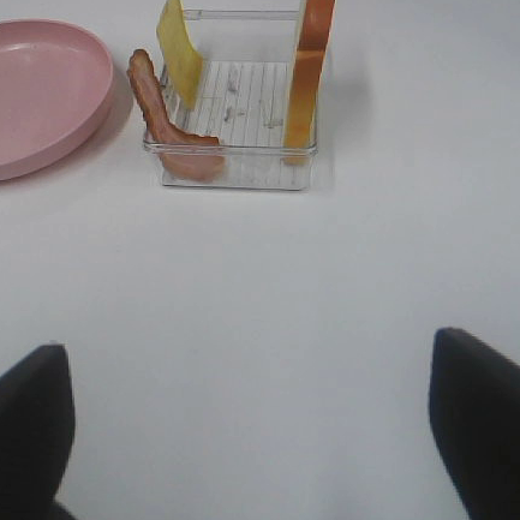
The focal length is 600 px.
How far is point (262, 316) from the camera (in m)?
0.403
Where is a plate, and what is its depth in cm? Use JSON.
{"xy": [3, 99], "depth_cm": 55.6}
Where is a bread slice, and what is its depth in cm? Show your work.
Position in the image: (317, 4)
Opposite edges: (294, 53), (324, 58)
Size in pixels = sqrt((324 - 294)**2 + (58 - 53)**2) = 30 px
Physical size ~ 2.1 cm
Depth = focal length * physical size / size in pixels = 600 * 2.1 / 30 = 42.0 cm
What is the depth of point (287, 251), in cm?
43.8
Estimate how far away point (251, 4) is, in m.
0.658
